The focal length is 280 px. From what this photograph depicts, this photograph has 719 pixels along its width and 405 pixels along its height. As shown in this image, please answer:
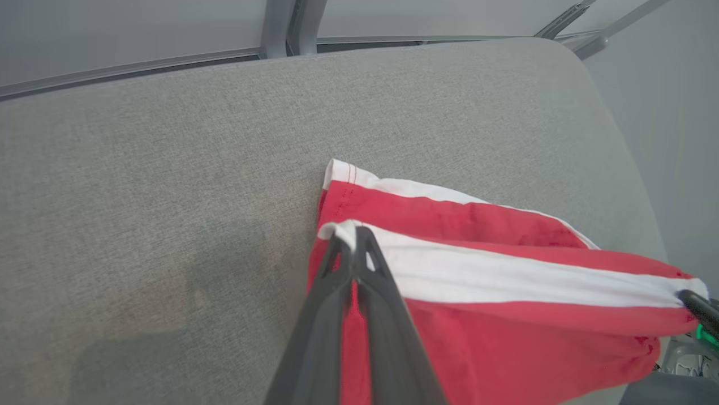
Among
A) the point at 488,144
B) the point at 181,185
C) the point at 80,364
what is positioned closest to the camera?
the point at 80,364

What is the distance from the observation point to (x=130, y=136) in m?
0.168

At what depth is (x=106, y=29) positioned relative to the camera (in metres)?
0.340

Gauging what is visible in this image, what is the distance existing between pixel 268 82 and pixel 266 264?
0.144 m

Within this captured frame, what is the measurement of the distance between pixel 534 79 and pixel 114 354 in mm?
536

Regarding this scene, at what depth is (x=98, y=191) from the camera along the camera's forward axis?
0.151 m

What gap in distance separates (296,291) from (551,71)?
0.489m

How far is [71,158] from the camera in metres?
0.151

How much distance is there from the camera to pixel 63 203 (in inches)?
5.62

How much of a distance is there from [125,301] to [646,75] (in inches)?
52.73

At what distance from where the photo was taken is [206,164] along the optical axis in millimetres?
179

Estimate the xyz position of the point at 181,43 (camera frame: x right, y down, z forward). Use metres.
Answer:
(-0.279, -0.249, 0.419)

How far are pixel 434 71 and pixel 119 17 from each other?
1.339ft

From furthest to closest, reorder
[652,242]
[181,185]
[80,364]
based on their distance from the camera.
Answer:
1. [652,242]
2. [181,185]
3. [80,364]

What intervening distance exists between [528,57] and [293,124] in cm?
39.7

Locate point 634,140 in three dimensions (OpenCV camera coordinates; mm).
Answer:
(931, -210, 902)

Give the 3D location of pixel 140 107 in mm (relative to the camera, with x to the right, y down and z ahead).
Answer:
(-144, -62, 176)

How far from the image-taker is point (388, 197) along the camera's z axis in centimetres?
21.4

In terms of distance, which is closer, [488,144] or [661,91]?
[488,144]

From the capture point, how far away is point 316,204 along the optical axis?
7.92 inches

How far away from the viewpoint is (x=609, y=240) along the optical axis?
1.230 feet

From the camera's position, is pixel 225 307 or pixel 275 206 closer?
pixel 225 307

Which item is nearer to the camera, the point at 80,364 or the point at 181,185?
the point at 80,364
